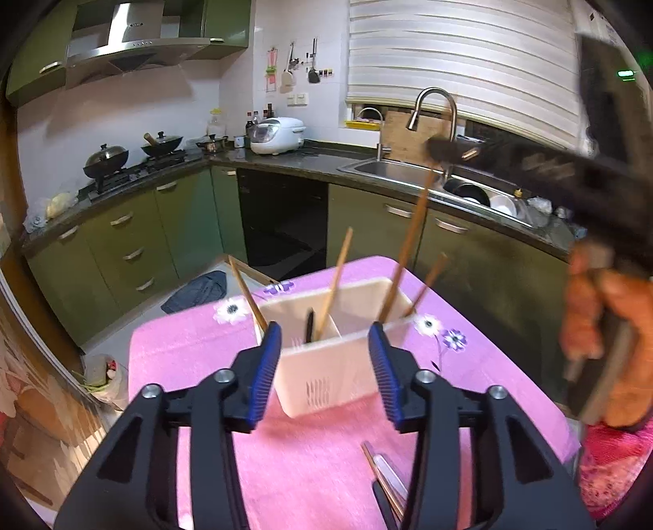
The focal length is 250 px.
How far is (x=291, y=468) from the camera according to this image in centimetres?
22.0

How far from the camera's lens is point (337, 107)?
1327 millimetres

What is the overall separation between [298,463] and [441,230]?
2.597 feet

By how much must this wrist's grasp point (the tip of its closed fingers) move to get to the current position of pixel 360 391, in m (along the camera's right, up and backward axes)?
(0.045, -0.119, -0.153)

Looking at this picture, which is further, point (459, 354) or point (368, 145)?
point (368, 145)

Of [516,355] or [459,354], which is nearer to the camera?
[459,354]

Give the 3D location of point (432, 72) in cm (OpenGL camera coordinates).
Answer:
(59.0, 106.5, -96.3)

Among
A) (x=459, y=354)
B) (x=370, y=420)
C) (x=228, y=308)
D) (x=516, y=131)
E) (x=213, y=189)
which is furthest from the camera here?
(x=213, y=189)

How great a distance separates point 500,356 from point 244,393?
1.456 feet

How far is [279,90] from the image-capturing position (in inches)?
57.31

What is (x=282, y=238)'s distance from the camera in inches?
51.39

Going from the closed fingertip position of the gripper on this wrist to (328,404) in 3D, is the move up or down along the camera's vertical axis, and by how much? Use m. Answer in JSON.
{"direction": "down", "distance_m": 0.136}

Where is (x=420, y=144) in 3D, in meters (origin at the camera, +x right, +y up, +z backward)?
(0.503, 0.647, -1.134)

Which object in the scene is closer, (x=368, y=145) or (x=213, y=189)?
(x=368, y=145)

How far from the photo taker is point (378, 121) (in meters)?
1.288

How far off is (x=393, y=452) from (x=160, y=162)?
175.7 cm

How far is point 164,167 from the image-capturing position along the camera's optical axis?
4.093ft

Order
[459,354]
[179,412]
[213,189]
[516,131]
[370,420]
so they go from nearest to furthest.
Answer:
[179,412] → [370,420] → [459,354] → [516,131] → [213,189]

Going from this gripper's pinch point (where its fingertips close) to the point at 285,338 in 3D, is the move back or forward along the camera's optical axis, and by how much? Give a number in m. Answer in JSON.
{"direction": "forward", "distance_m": 0.123}

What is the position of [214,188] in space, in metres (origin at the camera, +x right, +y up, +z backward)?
(-0.716, 0.513, -1.472)

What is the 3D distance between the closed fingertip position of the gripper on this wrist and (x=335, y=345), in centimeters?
7.3

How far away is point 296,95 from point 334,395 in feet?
5.807

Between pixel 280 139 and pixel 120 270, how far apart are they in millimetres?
1173

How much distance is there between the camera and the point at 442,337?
1.271 feet

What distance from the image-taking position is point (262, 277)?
1.600 metres

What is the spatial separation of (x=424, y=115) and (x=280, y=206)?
3.102 feet

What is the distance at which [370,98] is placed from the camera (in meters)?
1.246
